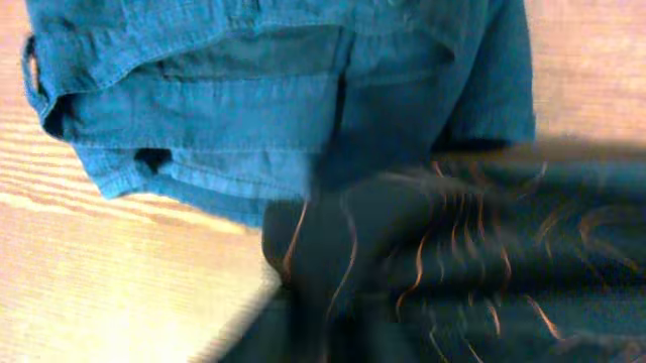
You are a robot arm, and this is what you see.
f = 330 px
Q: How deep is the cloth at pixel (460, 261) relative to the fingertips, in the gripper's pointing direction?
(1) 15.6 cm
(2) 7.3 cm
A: 2
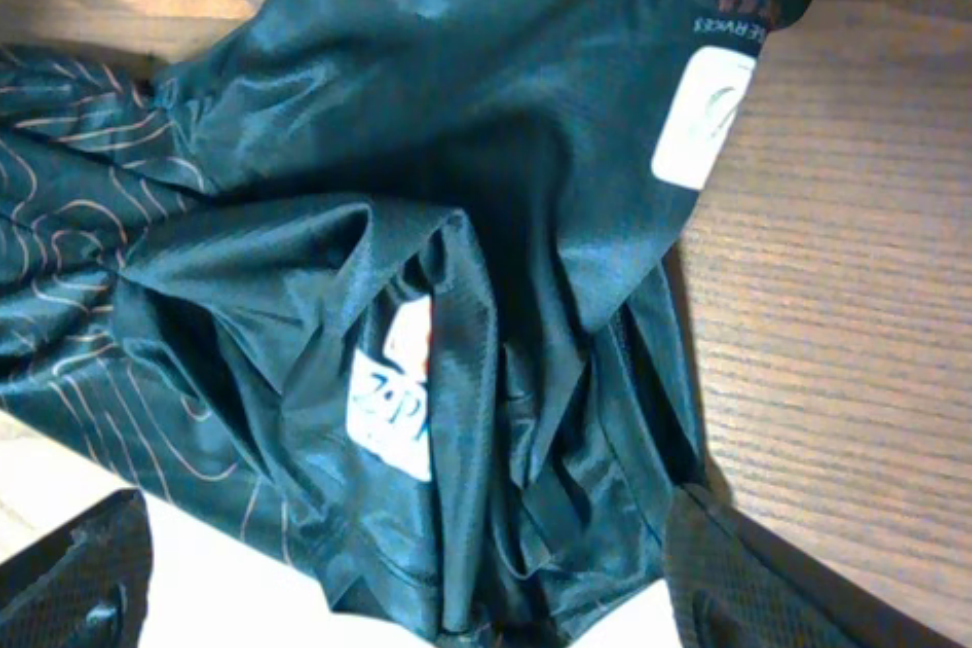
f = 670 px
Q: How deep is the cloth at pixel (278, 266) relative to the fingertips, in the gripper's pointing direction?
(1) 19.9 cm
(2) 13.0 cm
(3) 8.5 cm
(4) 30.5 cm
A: 2
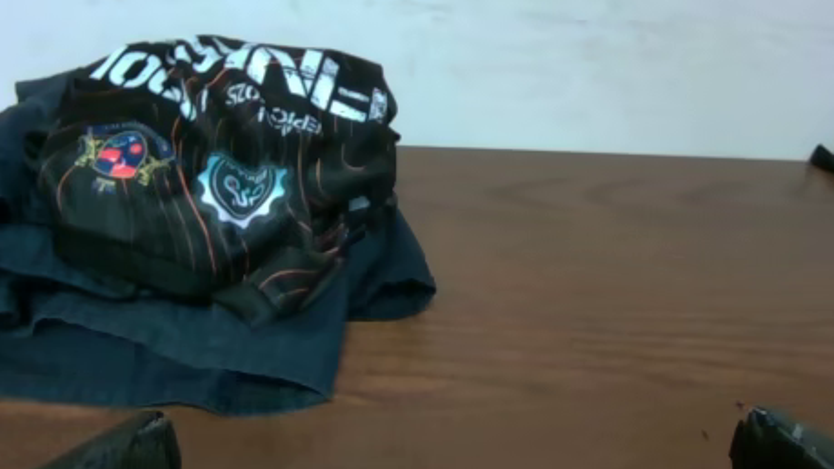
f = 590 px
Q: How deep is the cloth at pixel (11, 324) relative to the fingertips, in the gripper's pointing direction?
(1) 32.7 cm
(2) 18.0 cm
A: 2
